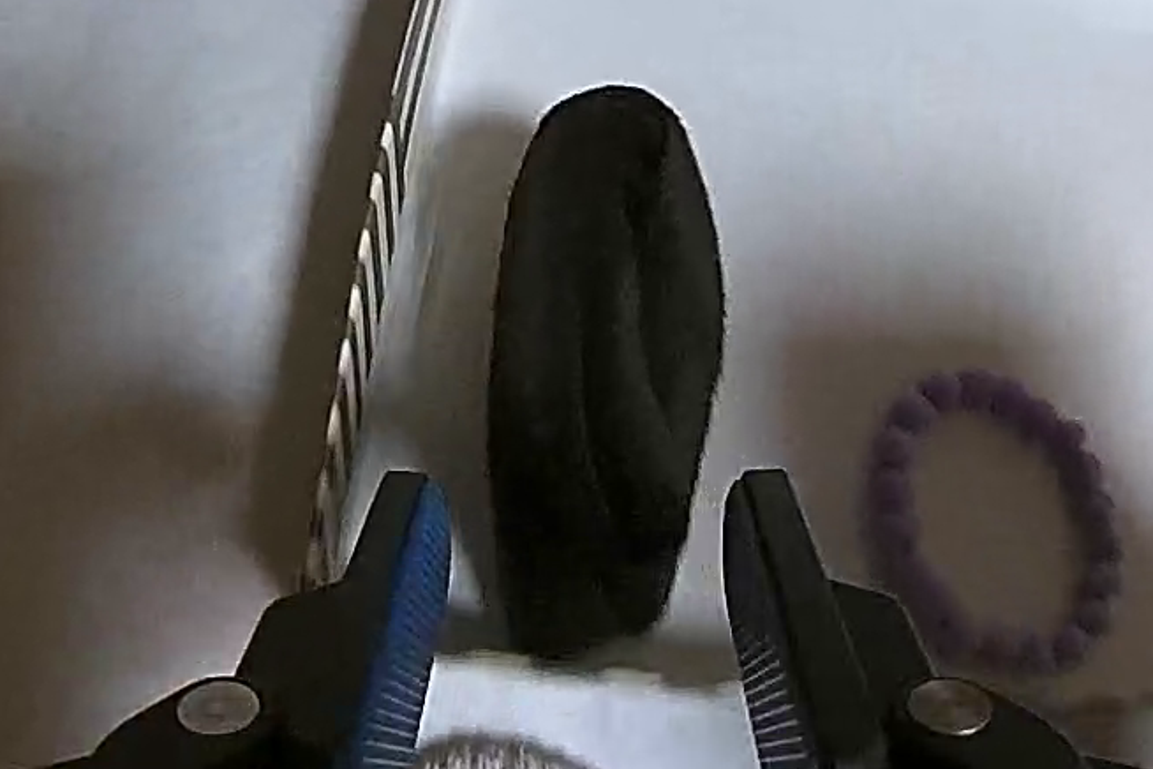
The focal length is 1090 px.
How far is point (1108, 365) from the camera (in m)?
0.249
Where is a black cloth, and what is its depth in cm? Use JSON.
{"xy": [612, 286], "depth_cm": 19.8}
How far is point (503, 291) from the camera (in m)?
0.195
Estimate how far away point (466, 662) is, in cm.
19.9
